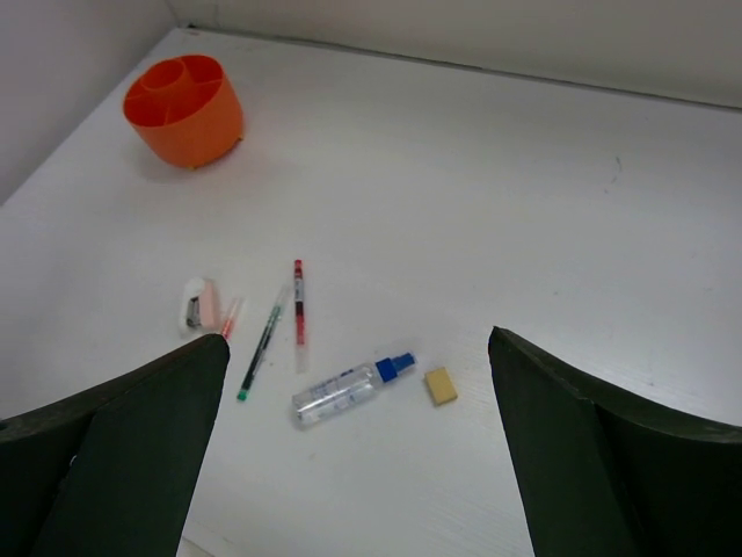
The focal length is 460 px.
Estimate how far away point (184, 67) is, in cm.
59.4
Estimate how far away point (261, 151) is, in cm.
66.8
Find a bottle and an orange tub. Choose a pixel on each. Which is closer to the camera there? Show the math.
Bottle: at (339, 393), depth ≈ 44.9 cm
Orange tub: at (183, 109), depth ≈ 61.3 cm
Depths: 44.9 < 61.3
Closer to the camera: bottle
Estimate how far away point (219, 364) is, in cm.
14.2
